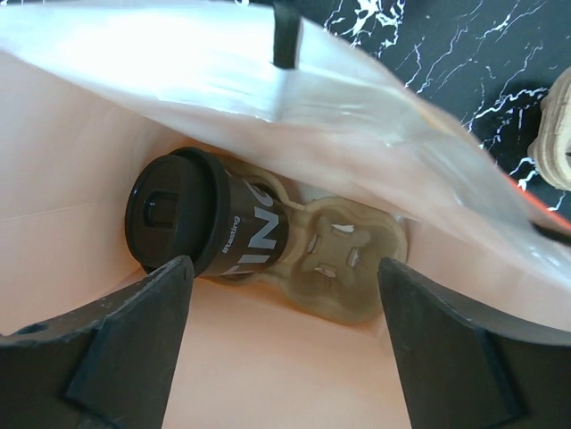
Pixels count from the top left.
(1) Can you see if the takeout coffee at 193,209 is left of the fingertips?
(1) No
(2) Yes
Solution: 2
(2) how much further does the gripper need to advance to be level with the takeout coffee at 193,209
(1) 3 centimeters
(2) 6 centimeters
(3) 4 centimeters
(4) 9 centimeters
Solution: 2
